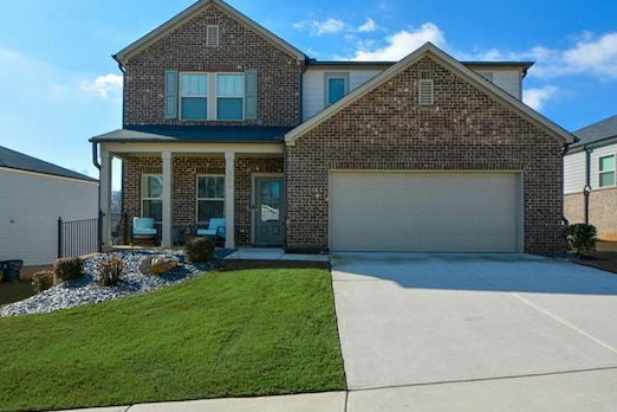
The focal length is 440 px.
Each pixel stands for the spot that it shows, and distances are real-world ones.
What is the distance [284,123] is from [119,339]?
374 inches

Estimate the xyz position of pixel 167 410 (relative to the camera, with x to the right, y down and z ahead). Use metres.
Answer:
(-1.33, 1.91, 4.23)

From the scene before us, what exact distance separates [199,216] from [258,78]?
4.87m

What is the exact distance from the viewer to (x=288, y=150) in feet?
39.4

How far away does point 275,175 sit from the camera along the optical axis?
14.2m

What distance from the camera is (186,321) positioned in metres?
6.53

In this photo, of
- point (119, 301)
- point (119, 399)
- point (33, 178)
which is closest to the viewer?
point (119, 399)

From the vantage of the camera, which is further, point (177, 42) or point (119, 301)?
point (177, 42)

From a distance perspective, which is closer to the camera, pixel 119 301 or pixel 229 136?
pixel 119 301

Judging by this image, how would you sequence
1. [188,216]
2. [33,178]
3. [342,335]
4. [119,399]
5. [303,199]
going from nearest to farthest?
1. [119,399]
2. [342,335]
3. [303,199]
4. [188,216]
5. [33,178]

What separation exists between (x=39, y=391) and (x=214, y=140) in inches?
334

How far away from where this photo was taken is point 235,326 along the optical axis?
618 centimetres

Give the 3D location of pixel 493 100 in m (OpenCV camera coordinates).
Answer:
(4.99, -2.87, 11.87)

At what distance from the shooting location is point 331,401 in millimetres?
4229

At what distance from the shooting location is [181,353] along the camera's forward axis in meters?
5.42

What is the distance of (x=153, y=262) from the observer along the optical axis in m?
9.30

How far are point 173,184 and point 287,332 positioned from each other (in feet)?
31.9

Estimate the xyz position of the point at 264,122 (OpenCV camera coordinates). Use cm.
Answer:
(-144, -271, 1428)

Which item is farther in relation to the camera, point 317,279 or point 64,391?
point 317,279

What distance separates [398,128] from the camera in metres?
11.9

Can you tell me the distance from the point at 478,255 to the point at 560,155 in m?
3.50

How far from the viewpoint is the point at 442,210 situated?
1222cm

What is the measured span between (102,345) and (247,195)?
8670 millimetres
